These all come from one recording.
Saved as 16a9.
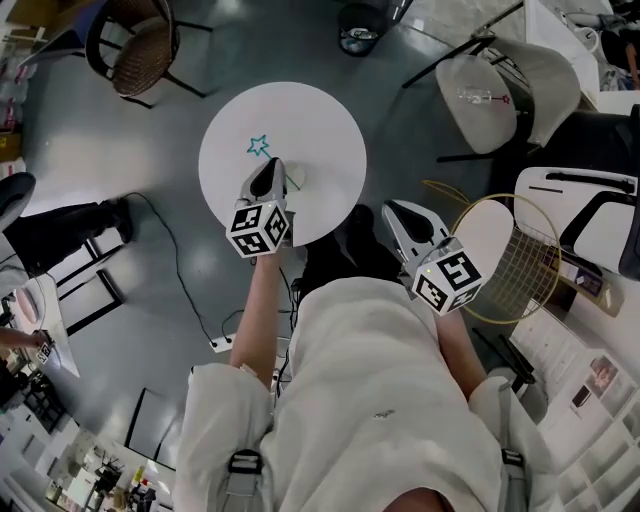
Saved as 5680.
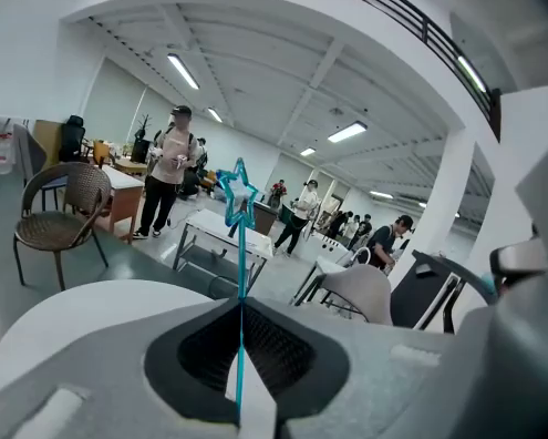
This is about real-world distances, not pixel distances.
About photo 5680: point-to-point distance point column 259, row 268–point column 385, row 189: 5.2 m.
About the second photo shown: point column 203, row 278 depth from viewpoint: 1.4 m.
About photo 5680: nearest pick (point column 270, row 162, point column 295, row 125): Point column 295, row 125.
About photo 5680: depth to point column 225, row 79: 2.8 m.
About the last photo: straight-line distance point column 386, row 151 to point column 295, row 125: 2.3 m.
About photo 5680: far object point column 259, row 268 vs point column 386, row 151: Point column 386, row 151.
